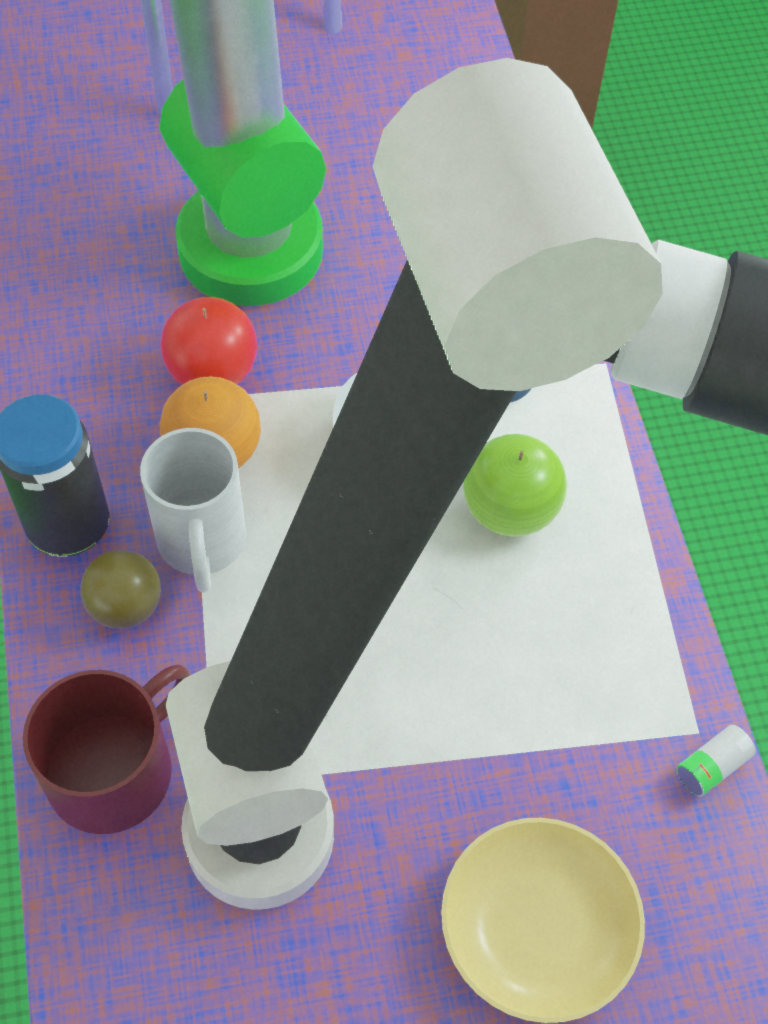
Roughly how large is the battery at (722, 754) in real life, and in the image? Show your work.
Real span ≈ 5.6 cm
Edge pixels: (684, 785), (747, 735)
Span in the image = √((747 - 684)² + (785 - 735)²) = 80 px
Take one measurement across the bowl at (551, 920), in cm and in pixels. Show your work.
Real span ≈ 12.9 cm
Edge pixels: (442, 920), (644, 920)
Span in the image = 644 - 442 = 202 px
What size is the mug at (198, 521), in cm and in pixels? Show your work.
Real span ≈ 11.1 cm
Edge pixels: (181, 429), (210, 578)
Span in the image = √((210 - 181)² + (578 - 429)²) = 152 px
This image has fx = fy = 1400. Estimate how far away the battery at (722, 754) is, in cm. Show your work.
Depth = focal length · real span / span in the image = 1400 · 5.6 / 80 = 98.0 cm
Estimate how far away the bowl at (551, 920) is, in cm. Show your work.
Depth = focal length · real span / span in the image = 1400 · 12.9 / 202 = 89.4 cm
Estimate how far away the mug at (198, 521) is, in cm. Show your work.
Depth = focal length · real span / span in the image = 1400 · 11.1 / 152 = 102.2 cm
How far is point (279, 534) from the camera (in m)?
1.06
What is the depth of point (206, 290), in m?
1.17
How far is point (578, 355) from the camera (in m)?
0.48
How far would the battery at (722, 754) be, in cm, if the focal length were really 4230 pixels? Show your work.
Depth = focal length · real span / span in the image = 4230 · 5.6 / 80 = 296.1 cm
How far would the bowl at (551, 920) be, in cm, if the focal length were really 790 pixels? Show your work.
Depth = focal length · real span / span in the image = 790 · 12.9 / 202 = 50.5 cm
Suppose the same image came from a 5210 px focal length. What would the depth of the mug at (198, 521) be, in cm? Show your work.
Depth = focal length · real span / span in the image = 5210 · 11.1 / 152 = 380.5 cm
